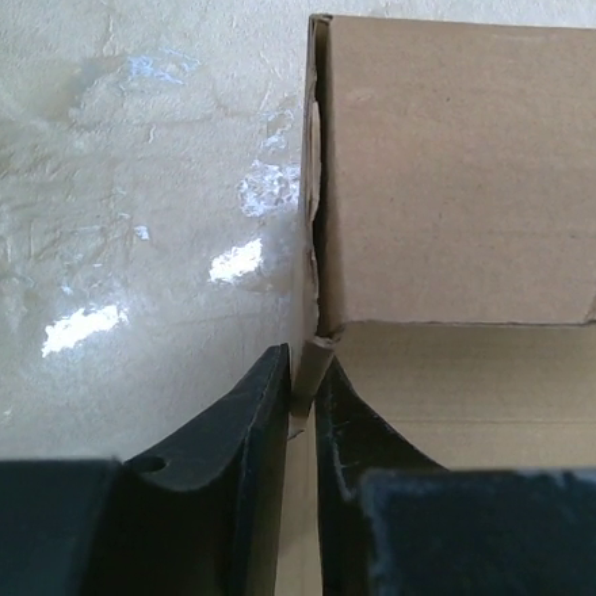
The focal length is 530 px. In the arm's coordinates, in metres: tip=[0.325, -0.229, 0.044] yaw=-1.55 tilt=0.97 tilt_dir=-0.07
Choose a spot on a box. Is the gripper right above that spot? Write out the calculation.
Box: at (526, 277)
Going straight down, the gripper lands at: (292, 357)
Offset right in the image ≈ 0.027 m
Offset up in the image ≈ 0.016 m
Image right, in the arm's axes = (cos(yaw), sin(yaw)) = (cos(-1.55), sin(-1.55)) = (0.021, -1.000)
Image up, in the arm's axes = (-sin(yaw), cos(yaw)) = (1.000, 0.021)
Move = offset right · image right + offset up · image up = 0.027 · (0.021, -1.000) + 0.016 · (1.000, 0.021) = (0.017, -0.027) m
Target = tip + move = (0.325, -0.229) + (0.017, -0.027) = (0.342, -0.256) m
Length of the move = √(0.017² + (-0.027)²) = 0.032 m
Lined up (within 0.02 m)? 0.032 ≥ 0.02, so no
